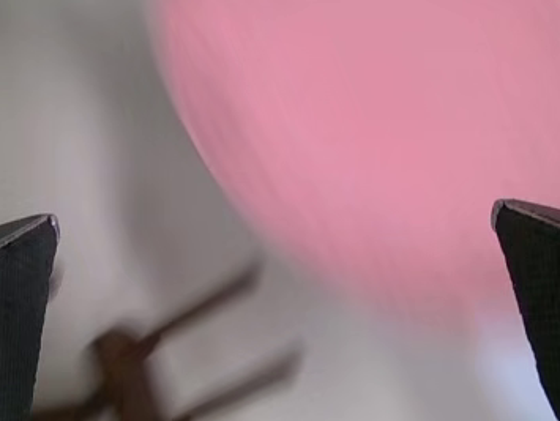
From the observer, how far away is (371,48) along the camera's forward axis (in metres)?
0.24

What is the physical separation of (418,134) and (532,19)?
70mm

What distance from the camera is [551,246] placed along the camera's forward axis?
0.09 metres

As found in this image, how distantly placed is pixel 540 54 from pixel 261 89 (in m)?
0.11

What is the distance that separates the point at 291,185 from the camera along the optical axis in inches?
8.46

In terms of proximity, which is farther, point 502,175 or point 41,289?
point 502,175

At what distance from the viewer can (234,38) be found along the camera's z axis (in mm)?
224

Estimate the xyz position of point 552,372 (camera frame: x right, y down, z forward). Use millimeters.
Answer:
(38, 23, 91)

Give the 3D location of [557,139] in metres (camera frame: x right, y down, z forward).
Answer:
(0.103, -0.027, 0.241)

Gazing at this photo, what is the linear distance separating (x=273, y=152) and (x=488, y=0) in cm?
11.0

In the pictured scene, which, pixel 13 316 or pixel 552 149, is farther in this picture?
pixel 552 149

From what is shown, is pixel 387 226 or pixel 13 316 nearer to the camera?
pixel 13 316

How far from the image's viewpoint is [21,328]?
0.08m

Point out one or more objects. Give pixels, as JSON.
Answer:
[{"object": "pink plate", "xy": [410, 84]}]

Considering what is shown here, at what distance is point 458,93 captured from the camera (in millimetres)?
241

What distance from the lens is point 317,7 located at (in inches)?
9.31

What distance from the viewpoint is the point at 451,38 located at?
24.6cm
